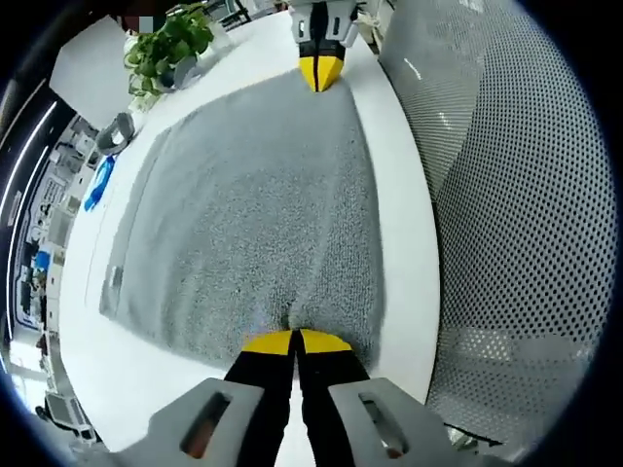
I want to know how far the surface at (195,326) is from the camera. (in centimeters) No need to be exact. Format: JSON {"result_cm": 14}
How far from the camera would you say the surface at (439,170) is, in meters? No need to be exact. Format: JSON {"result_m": 0.13}
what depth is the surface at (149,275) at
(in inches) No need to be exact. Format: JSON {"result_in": 7}
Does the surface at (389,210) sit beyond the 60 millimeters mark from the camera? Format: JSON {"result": true}
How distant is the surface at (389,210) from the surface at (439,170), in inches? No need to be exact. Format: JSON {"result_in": 2}
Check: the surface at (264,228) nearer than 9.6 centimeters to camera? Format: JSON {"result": false}
